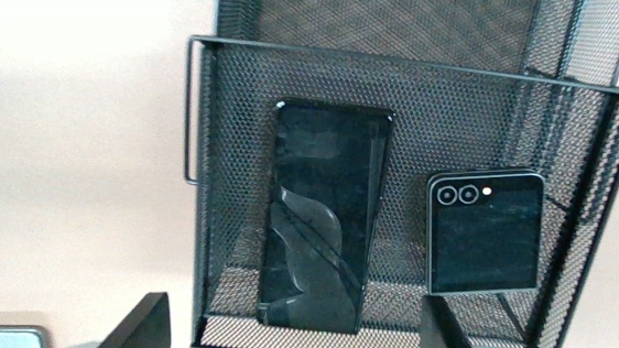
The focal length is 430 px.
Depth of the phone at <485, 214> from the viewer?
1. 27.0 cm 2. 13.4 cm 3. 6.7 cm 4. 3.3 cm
1
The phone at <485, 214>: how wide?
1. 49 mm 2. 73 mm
2
